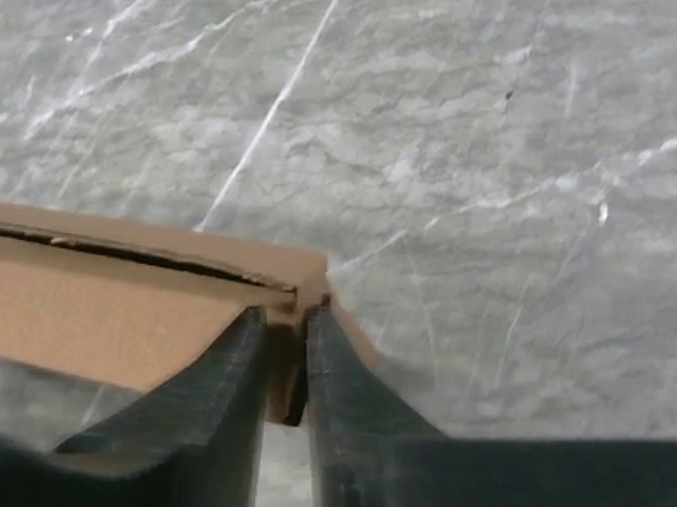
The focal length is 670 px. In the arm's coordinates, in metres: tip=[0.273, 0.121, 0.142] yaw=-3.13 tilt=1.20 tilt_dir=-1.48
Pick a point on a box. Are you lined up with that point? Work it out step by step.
Box: at (116, 303)
Going straight down, the gripper lands at: (284, 324)
Error right in the image ≈ -0.041 m
Error up in the image ≈ 0.006 m
Image right, in the arm's axes = (cos(yaw), sin(yaw)) = (cos(-3.13), sin(-3.13)) = (-1.000, -0.012)
Image up, in the arm's axes = (-sin(yaw), cos(yaw)) = (0.012, -1.000)
Move = error right × image right + error up × image up = -0.041 × (-1.000, -0.012) + 0.006 × (0.012, -1.000) = (0.041, -0.006) m
Goal = tip + move = (0.273, 0.121) + (0.041, -0.006) = (0.314, 0.115) m
Length of the move = √(0.041² + (-0.006)²) = 0.041 m
Lined up (within 0.02 m)? 0.041 ≥ 0.02, so no
